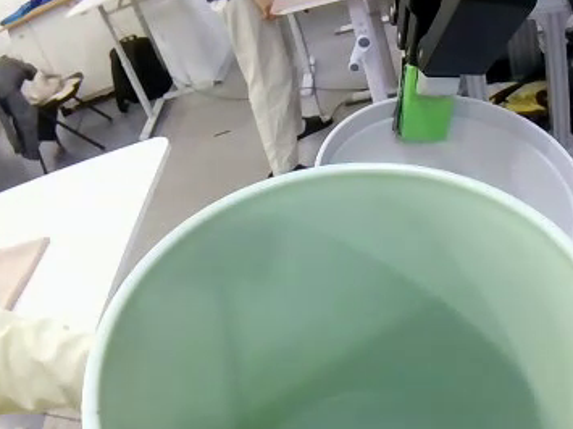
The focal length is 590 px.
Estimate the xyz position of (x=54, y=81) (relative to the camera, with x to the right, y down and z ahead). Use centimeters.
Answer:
(-137.7, -79.8, 323.7)

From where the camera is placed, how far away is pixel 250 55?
200.9 centimetres

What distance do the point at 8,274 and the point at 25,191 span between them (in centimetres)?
29.5

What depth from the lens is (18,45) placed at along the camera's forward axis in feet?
11.903

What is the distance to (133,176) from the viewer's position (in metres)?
1.064

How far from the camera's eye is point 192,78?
3.548m

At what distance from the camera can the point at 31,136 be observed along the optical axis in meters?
3.179

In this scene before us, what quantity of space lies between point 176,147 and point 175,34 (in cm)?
81.1

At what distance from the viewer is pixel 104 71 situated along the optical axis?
12.248 ft

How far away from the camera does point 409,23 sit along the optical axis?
0.254 m

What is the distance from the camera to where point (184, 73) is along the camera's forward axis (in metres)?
3.546

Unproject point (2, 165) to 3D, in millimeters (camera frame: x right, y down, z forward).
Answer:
(-2045, -386, 3888)

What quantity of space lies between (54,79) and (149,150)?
2503mm

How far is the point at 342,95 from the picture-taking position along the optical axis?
2908mm

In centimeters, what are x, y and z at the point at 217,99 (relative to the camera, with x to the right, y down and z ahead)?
(-40.7, -66.9, 335.0)
